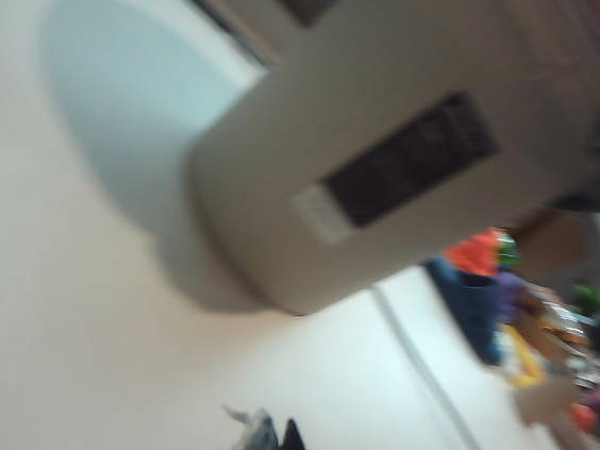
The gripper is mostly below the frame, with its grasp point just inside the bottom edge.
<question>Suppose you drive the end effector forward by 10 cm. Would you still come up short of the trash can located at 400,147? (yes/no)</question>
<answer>Yes.</answer>
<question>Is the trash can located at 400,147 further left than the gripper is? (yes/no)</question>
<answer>No.</answer>
